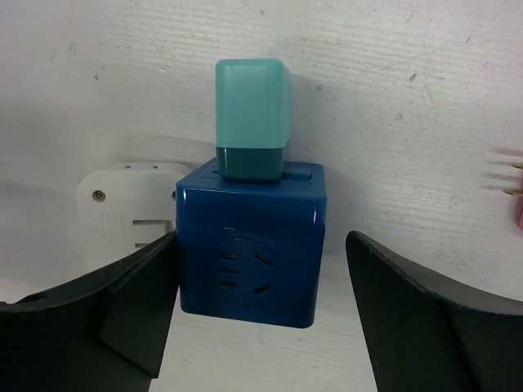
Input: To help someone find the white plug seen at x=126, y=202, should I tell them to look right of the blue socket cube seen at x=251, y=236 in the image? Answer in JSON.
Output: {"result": "no"}
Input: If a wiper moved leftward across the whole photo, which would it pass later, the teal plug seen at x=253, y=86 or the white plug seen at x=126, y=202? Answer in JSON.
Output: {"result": "the white plug"}
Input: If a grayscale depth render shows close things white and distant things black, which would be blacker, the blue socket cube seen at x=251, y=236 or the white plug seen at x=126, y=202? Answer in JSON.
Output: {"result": "the white plug"}
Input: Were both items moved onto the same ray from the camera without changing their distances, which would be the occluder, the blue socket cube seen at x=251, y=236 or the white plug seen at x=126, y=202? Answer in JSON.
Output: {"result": "the blue socket cube"}
